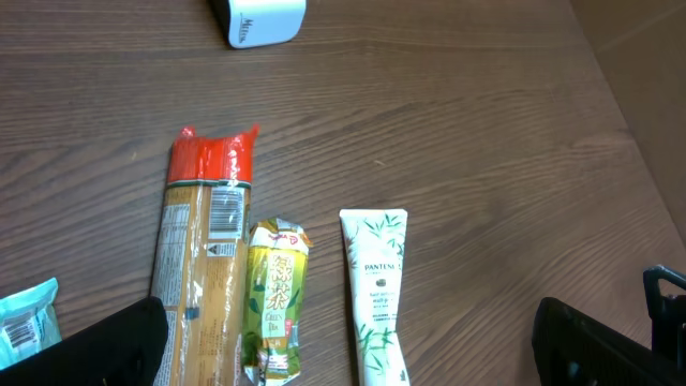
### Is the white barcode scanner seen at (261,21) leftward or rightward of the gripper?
The lateral correction needed for the white barcode scanner seen at (261,21) is to the left.

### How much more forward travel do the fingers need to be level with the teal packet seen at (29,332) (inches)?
Looking down the gripper's axis, the fingertips are behind the teal packet seen at (29,332) by 4 inches.

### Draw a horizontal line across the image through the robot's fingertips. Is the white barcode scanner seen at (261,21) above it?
Yes.

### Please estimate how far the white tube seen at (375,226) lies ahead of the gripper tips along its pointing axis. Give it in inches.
The along-axis distance from the fingertips to the white tube seen at (375,226) works out to 10 inches.

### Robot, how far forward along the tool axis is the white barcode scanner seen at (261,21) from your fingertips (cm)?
The gripper's remaining advance to be level with the white barcode scanner seen at (261,21) is 34 centimetres.

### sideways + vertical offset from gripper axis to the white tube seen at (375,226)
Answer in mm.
Aligning the claw with the white tube seen at (375,226) in the end effector's frame takes 34 millimetres to the right and 127 millimetres down.

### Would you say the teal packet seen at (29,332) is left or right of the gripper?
To reach the teal packet seen at (29,332), the hand has to go left.

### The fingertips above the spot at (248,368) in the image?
Yes.

